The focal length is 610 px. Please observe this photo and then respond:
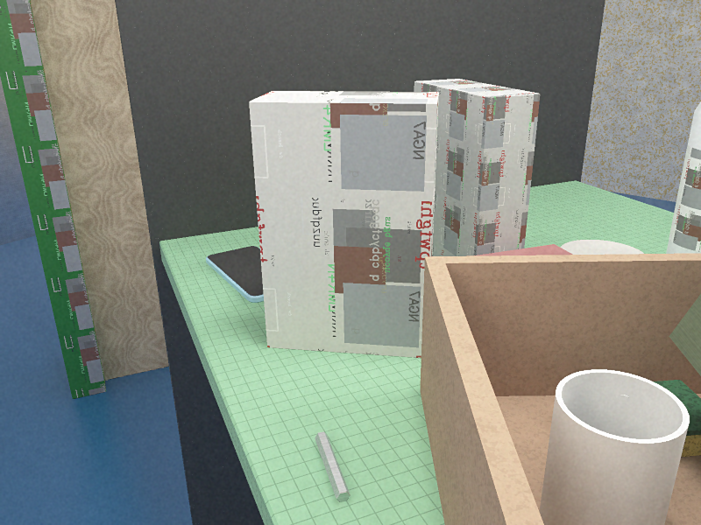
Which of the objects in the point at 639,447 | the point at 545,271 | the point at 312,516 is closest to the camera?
the point at 639,447

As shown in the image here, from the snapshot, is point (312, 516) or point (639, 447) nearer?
point (639, 447)

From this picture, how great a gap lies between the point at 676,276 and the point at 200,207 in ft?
2.00

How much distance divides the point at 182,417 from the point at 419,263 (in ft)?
1.96

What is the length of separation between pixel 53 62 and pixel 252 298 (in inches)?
45.32

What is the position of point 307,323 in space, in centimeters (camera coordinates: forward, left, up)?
(55.7, 4.0, -5.6)

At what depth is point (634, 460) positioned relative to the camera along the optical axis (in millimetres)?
307

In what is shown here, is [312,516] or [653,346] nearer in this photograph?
[312,516]

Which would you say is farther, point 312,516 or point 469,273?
point 469,273

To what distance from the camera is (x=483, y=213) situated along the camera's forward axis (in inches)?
24.42

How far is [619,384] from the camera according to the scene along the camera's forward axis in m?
0.36

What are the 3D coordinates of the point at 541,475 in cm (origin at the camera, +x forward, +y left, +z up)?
(40.9, -12.8, -14.3)

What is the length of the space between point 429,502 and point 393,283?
0.634 feet

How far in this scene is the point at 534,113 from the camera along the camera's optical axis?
23.59 inches

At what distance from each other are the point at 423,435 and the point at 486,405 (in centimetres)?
17.7

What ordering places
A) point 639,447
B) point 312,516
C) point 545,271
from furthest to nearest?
point 545,271 > point 312,516 > point 639,447

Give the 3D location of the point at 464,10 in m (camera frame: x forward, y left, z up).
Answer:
(0.907, -0.170, 0.375)

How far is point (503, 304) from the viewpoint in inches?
18.15

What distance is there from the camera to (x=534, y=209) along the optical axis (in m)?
0.95

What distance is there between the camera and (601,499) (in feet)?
1.05

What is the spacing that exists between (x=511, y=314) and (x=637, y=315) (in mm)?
96

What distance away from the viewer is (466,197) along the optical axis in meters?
0.64

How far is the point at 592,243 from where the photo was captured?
0.80 m
